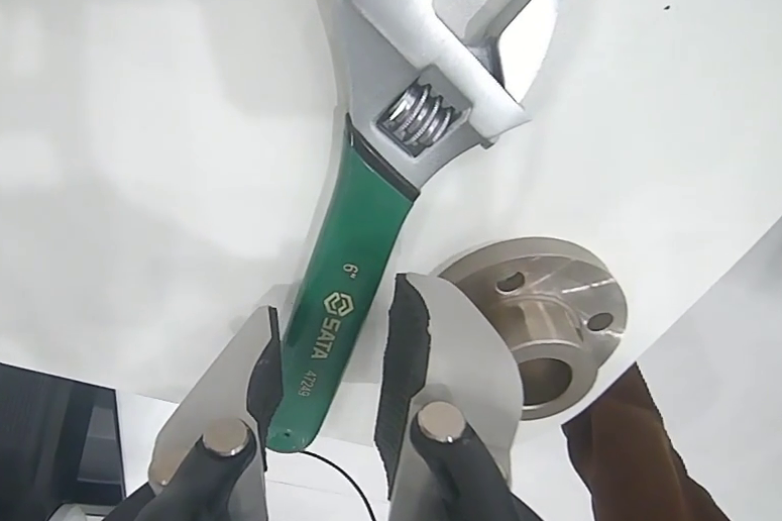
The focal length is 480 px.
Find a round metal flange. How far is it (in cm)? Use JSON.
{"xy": [552, 301], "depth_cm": 12.2}
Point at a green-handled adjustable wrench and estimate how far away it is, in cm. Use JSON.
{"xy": [431, 93], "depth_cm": 9.1}
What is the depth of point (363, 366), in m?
0.152
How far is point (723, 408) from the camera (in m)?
1.095
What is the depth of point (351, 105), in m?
0.094
